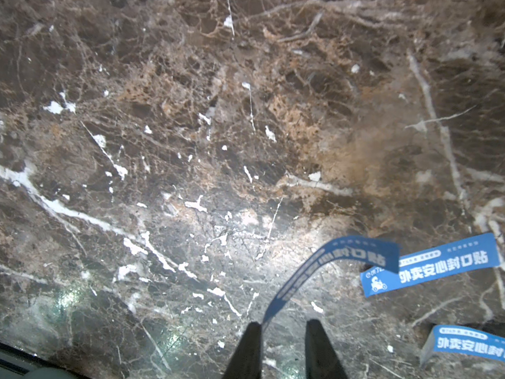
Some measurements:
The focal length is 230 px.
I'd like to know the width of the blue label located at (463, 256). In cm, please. 1.9 cm
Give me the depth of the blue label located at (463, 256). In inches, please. Somewhere near 5.5 in.
